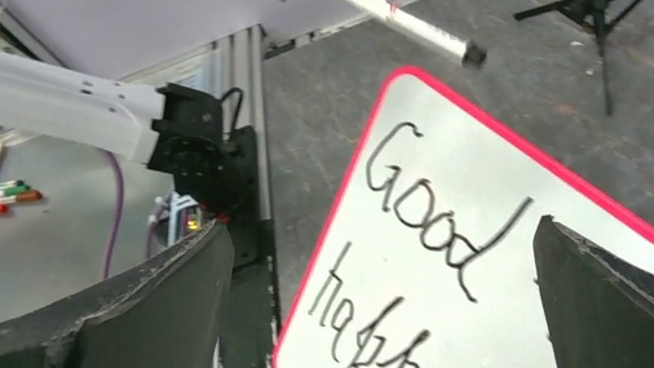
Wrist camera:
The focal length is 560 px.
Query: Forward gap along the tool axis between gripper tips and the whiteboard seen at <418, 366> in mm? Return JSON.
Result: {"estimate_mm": 49}
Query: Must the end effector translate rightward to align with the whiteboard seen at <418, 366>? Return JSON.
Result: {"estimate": true}
